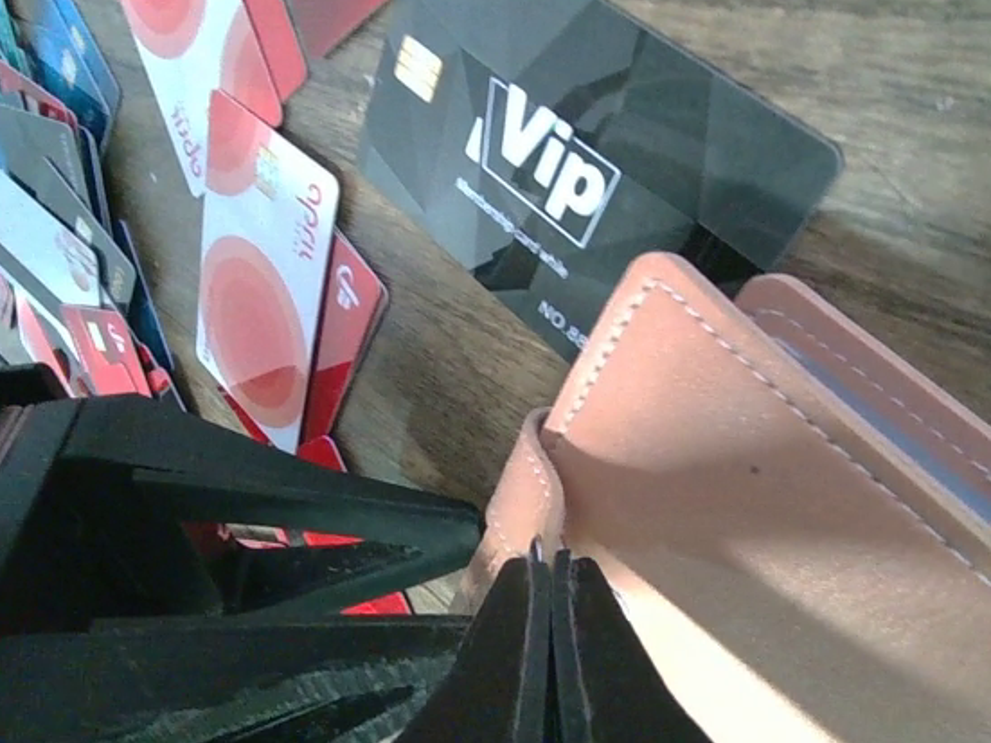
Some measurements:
I'd like to know the width of the black Vip card @ <560, 144>. -> Somewhere near 5.3 centimeters.
